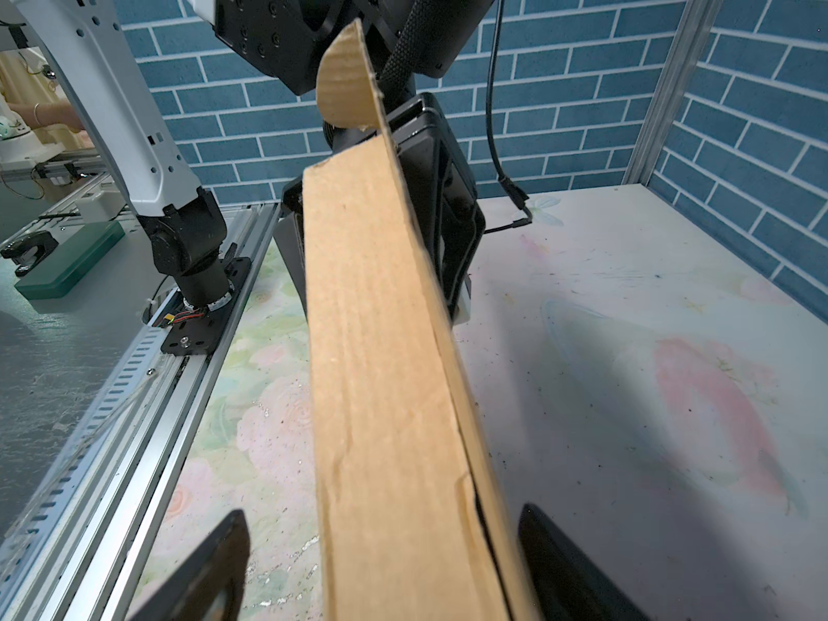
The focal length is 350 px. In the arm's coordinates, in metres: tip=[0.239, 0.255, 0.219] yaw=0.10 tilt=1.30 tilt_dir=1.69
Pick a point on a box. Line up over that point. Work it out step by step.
Box: pixel (383, 349)
Where the gripper would land: (373, 525)
Error right in the picture ≈ 0.005 m
Error up in the picture ≈ 0.026 m
Picture right, in the arm's axes = (cos(yaw), sin(yaw)) = (cos(0.10), sin(0.10)) = (0.995, 0.100)
Picture up, in the arm's axes = (-sin(yaw), cos(yaw)) = (-0.100, 0.995)
Move = error right · picture right + error up · picture up = 0.005 · (0.995, 0.100) + 0.026 · (-0.100, 0.995) = (0.002, 0.026) m
New position = tip + move = (0.239, 0.255) + (0.002, 0.026) = (0.241, 0.281) m
Length of the move = √(0.002² + 0.026²) = 0.026 m
Lined up before moving (within 0.02 m)? 0.026 ≥ 0.02, so no
